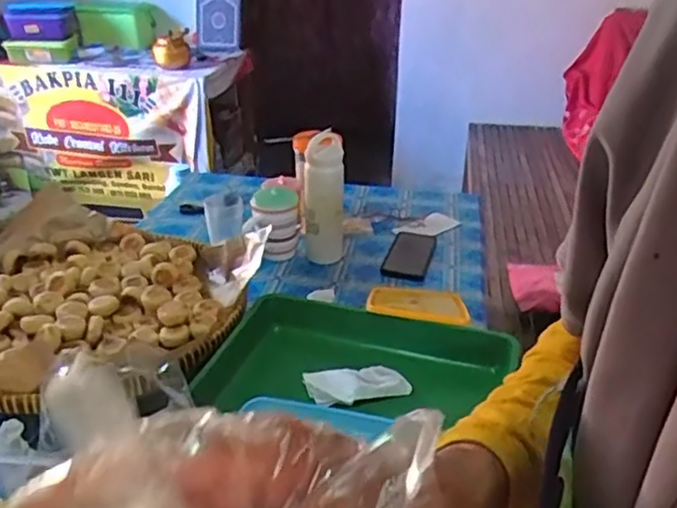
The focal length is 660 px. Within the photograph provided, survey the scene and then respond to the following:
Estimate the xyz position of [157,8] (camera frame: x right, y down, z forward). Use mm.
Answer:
(-733, -993, 2729)

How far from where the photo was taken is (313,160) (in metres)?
1.06

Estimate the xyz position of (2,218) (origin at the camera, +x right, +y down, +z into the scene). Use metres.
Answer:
(-1.233, -0.129, 2.454)

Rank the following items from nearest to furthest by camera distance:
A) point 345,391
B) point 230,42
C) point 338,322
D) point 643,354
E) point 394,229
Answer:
point 643,354
point 345,391
point 338,322
point 394,229
point 230,42

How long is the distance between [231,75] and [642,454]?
2.62 metres

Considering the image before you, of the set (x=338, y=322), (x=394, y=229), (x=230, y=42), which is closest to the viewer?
(x=338, y=322)

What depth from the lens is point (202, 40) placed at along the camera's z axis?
2.58 m

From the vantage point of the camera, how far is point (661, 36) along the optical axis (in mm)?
238

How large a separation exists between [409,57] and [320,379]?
188.7cm

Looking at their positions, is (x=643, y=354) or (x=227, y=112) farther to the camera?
(x=227, y=112)

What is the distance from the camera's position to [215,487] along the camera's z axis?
224 millimetres

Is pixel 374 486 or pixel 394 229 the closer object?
pixel 374 486

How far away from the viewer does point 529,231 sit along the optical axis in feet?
6.18

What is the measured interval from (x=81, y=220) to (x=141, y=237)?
0.310 feet

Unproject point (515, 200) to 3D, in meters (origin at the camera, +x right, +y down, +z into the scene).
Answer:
(0.566, -0.170, 2.114)

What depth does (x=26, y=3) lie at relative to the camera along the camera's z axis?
249.8 centimetres

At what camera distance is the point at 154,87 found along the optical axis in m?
2.43

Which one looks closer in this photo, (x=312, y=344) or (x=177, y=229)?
(x=312, y=344)

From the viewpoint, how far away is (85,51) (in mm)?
2476

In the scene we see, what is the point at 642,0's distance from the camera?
2.52m

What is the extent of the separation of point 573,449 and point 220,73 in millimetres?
2437

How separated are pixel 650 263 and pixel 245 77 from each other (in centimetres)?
271.4

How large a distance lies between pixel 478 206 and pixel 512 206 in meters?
0.73
